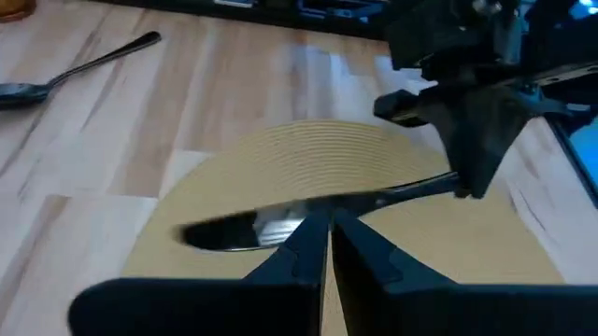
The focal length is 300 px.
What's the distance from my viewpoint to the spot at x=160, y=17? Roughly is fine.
388 millimetres
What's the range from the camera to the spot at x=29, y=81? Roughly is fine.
313 millimetres
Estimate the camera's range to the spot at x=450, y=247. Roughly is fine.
277 millimetres
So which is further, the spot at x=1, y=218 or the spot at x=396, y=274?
the spot at x=1, y=218
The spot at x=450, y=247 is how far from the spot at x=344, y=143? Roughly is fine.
144 millimetres
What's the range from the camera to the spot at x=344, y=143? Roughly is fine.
325 millimetres
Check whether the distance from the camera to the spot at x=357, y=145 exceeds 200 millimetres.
yes
